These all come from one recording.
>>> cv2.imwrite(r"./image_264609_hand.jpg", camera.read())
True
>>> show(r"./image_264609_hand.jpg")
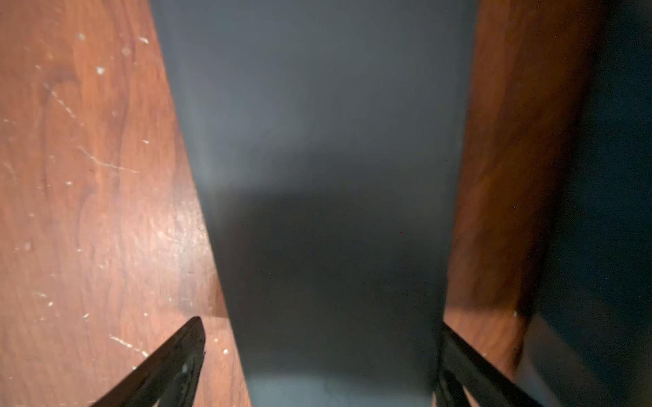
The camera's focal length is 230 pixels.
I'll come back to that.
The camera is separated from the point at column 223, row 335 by 0.105 m.
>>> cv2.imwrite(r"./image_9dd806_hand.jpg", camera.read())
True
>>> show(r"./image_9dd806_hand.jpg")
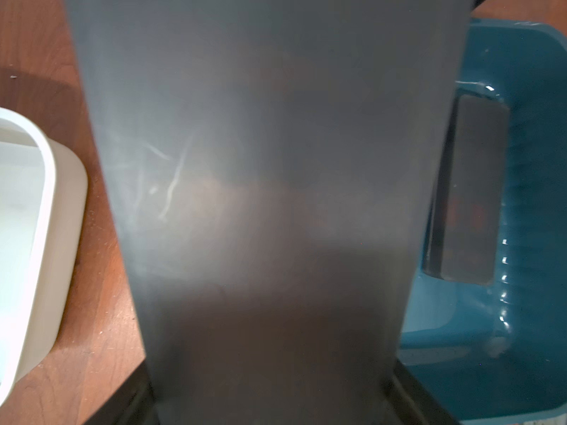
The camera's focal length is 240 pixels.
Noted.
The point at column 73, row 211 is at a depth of 0.222 m.
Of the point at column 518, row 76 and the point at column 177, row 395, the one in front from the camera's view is the point at column 177, row 395.
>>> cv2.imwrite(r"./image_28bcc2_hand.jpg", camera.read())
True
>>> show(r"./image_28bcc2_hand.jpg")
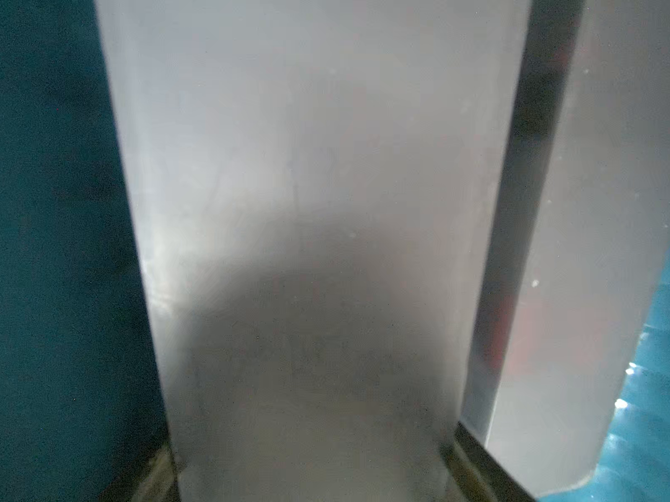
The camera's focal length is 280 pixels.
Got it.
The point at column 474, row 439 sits 0.075 m from the camera.
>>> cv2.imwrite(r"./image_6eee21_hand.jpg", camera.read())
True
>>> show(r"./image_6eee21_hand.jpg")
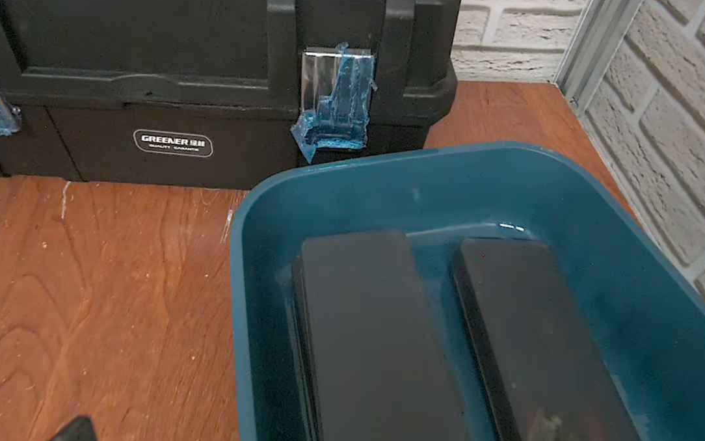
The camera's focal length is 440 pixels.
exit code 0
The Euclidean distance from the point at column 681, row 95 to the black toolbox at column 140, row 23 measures 0.423 m.
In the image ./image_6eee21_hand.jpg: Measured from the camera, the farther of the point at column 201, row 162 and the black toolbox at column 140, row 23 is the point at column 201, row 162.
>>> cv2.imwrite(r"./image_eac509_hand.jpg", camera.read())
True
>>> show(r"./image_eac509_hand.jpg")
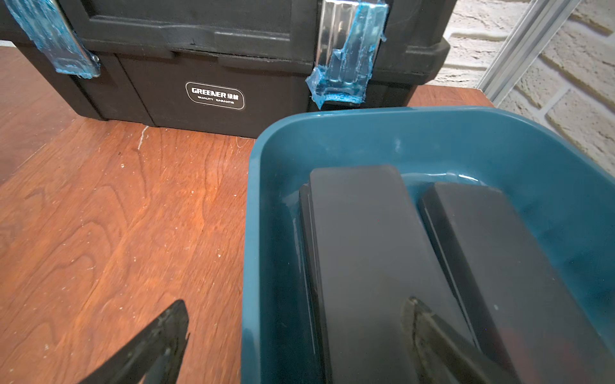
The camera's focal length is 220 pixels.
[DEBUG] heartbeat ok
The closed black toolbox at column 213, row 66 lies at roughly 0.187 m from the camera.
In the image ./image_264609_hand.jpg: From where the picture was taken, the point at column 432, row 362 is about 0.078 m away.
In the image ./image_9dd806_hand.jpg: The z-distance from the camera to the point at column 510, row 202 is 0.302 m.
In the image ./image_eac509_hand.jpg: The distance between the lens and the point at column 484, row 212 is 0.182 m.
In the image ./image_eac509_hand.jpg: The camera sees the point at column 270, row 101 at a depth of 0.210 m.
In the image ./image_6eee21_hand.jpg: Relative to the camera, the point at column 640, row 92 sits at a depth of 0.428 m.
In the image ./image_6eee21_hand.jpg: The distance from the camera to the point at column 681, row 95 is 0.383 m.
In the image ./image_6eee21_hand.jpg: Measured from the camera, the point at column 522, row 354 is 0.281 m away.
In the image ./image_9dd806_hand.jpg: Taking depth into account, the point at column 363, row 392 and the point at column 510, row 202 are 0.345 m apart.
